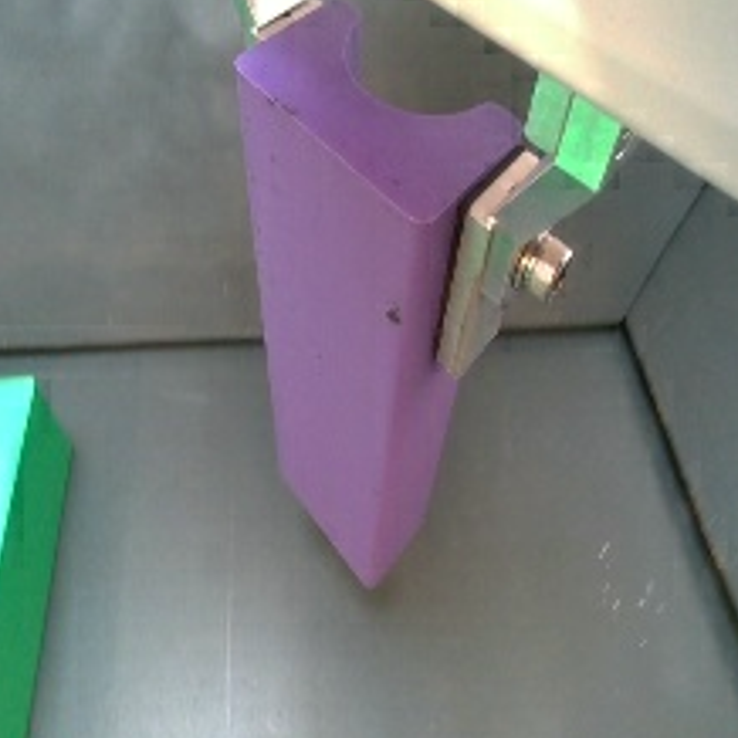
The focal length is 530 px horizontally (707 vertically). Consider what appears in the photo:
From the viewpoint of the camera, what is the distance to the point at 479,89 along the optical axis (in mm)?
297

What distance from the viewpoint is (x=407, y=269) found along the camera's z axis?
4.55 inches

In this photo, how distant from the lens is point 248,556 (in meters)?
0.271

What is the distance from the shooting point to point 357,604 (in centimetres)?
26.4

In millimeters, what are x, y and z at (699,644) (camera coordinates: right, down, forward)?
(161, 101, 269)

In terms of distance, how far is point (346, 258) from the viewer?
0.130 meters

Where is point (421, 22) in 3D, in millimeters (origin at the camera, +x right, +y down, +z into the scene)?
(28, -140, 282)

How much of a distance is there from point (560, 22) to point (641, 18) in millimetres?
10

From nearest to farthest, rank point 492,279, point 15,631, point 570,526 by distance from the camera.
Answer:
point 492,279 < point 15,631 < point 570,526

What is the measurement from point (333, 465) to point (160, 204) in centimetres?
18.4

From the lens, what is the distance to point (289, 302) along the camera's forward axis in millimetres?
164

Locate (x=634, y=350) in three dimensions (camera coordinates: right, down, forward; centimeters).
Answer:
(17.1, -0.9, 35.0)

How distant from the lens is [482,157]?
0.386ft

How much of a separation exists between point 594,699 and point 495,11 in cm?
25.1

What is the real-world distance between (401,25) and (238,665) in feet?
0.843

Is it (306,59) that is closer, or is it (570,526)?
(306,59)

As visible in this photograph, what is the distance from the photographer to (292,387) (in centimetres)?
19.0

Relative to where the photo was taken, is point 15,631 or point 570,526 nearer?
point 15,631

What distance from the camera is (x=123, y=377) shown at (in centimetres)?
31.3

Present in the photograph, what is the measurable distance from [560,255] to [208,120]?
24.9cm

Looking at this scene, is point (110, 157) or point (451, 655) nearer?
point (451, 655)

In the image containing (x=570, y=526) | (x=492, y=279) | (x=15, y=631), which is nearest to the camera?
(x=492, y=279)
